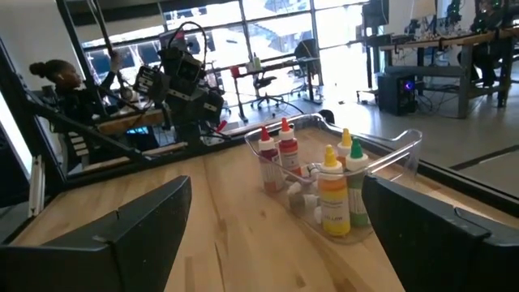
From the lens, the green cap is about 0.334 metres away.
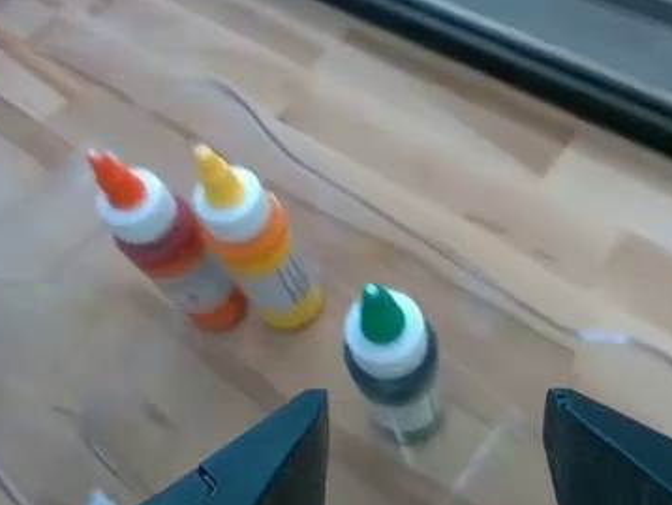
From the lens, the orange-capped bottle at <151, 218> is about 0.241 metres away.
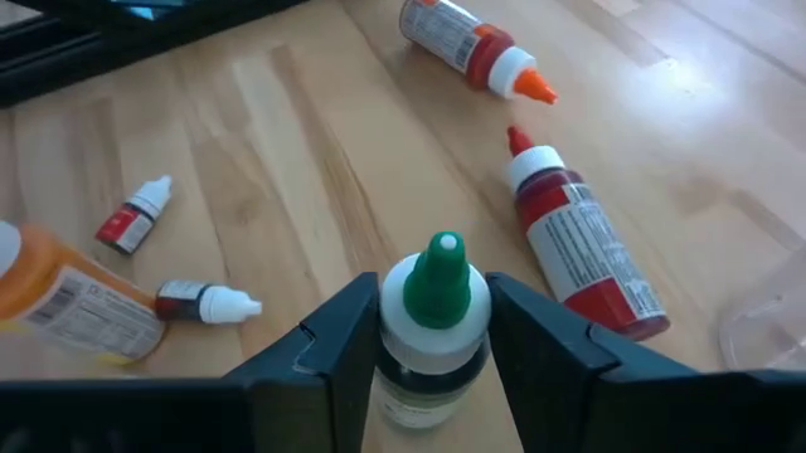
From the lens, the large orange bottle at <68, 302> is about 0.146 metres away.
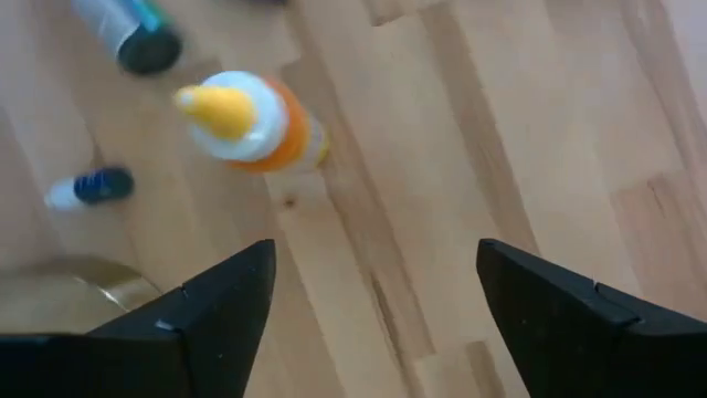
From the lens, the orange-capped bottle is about 0.099 metres away.
